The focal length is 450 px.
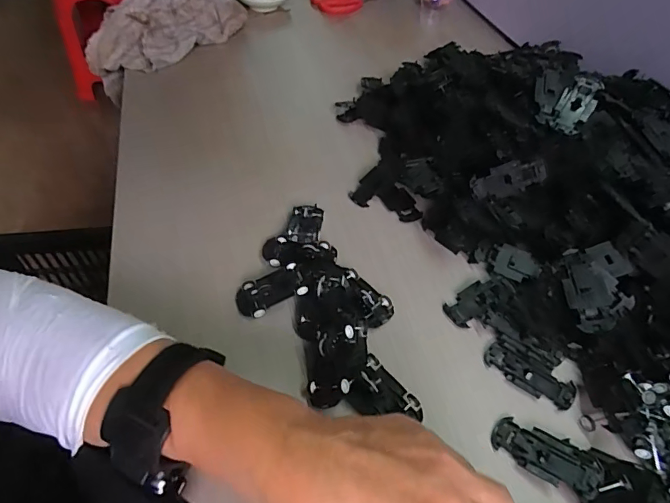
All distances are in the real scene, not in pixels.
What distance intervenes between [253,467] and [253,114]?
480mm

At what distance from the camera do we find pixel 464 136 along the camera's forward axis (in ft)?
1.442

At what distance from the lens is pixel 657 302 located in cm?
34.1

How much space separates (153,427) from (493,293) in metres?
0.273

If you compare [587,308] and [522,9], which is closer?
[587,308]

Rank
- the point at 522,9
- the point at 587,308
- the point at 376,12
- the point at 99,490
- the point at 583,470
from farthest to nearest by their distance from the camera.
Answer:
the point at 522,9 > the point at 376,12 > the point at 587,308 > the point at 583,470 > the point at 99,490

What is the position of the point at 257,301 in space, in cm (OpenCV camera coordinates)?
(-6.2, 4.0, 35.5)

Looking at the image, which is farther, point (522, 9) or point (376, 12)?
point (522, 9)

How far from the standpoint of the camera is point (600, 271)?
0.355m

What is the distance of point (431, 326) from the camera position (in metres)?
0.359

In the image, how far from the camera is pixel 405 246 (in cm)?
41.4

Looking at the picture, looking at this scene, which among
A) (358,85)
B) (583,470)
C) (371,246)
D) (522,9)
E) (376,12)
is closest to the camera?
(583,470)

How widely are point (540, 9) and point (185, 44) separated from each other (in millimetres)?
689

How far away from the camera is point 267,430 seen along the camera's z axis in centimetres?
21.3

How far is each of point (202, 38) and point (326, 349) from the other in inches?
20.32

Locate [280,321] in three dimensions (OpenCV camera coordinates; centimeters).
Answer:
(-4.3, 5.5, 35.0)

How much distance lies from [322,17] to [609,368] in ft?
2.182

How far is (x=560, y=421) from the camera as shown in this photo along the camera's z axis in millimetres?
311

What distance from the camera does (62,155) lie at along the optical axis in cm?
181.7

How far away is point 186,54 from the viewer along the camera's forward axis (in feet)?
2.007

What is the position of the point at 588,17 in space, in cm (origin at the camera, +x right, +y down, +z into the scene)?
(50.3, -46.5, 88.5)

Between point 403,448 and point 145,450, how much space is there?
0.126 meters
